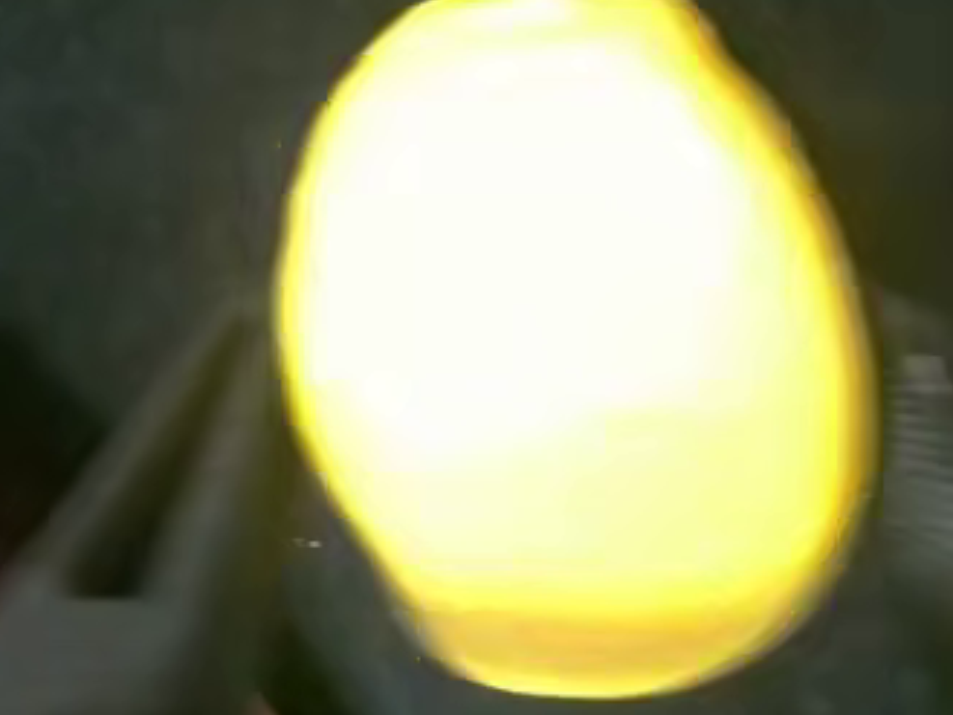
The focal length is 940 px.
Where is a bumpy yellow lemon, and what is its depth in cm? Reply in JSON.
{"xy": [566, 311], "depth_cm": 8.2}
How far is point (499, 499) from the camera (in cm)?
8.9
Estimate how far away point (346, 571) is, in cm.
15.5
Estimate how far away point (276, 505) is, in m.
0.096
